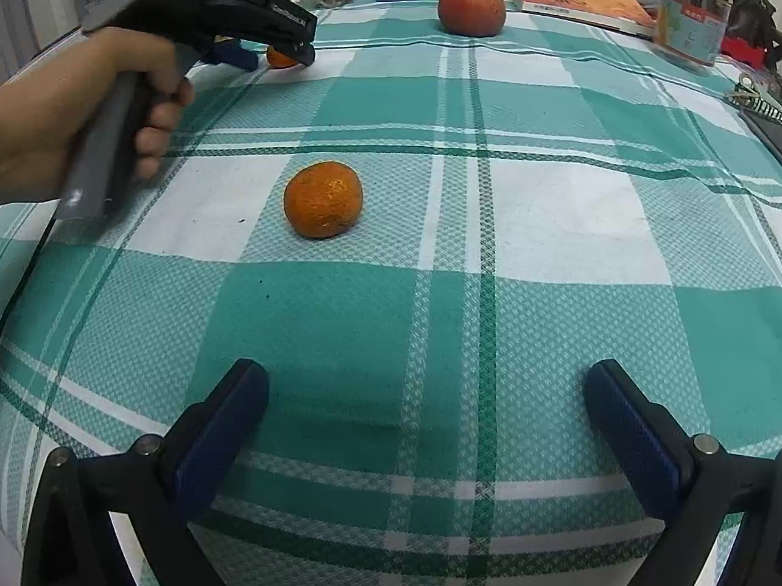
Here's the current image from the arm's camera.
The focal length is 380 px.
**Determine the physical width of the small orange ball-shaped fruit at (x=322, y=198). Round it.**
0.03m

**How far is the small orange ball-shaped fruit at (x=322, y=198) to the teal-and-white checked cloth at (x=569, y=201)? Round it.**
0.11m

